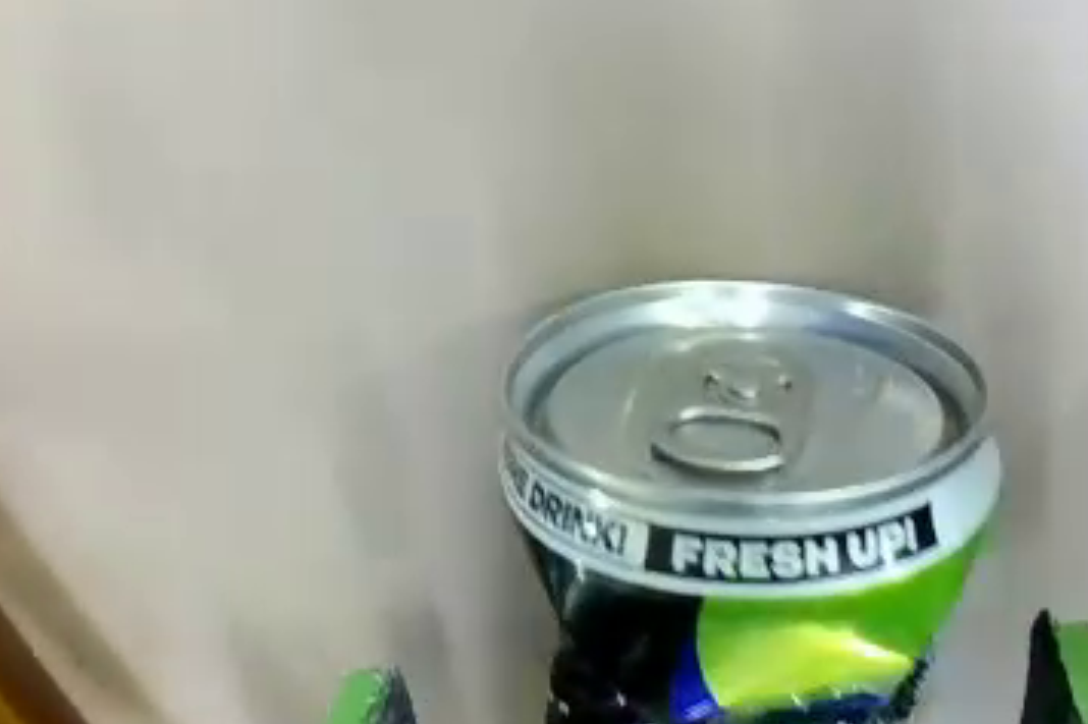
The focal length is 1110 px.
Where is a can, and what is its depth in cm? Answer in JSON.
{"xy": [750, 468], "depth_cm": 10.3}
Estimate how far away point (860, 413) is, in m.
0.112
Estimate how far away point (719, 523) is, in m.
0.098
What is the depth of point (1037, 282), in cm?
13.7
